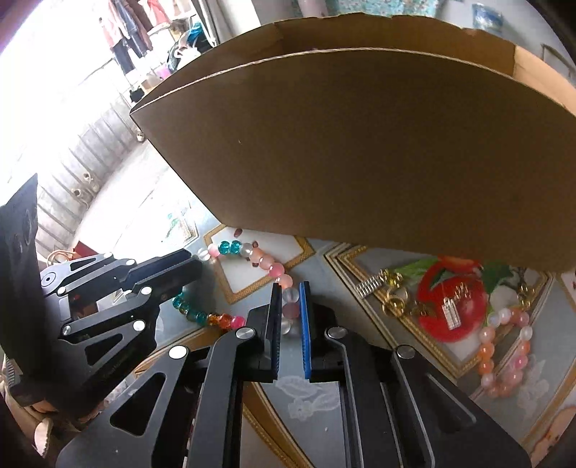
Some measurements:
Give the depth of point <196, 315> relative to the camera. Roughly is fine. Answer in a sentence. The distance between the lens and point <196, 315> is 6 inches.
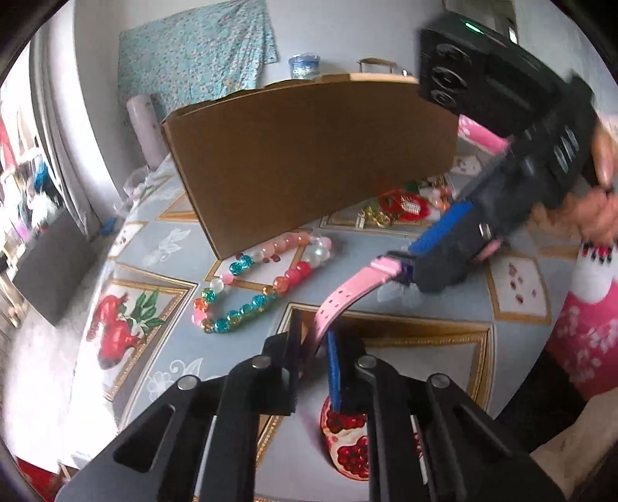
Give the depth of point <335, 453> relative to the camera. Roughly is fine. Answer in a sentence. The distance between the lens and point <335, 453> is 3 inches.
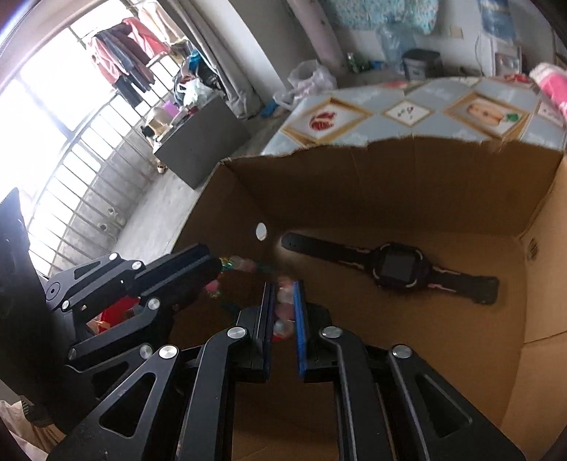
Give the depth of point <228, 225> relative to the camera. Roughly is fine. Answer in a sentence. The distance between the lens and point <228, 225> is 8 inches.
